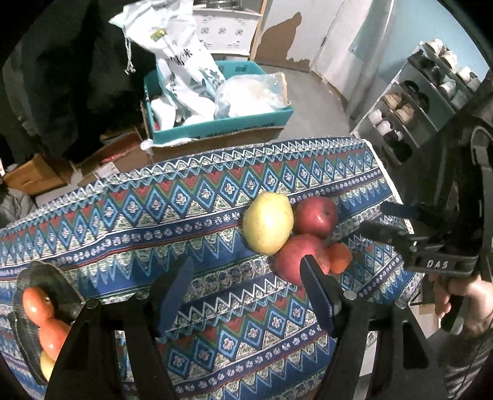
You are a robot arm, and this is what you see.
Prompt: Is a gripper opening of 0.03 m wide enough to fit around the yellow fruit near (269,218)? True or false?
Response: false

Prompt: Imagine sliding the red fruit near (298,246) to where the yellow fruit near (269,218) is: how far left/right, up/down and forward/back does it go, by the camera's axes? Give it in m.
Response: left: 0.037 m, up: 0.035 m, back: 0.001 m

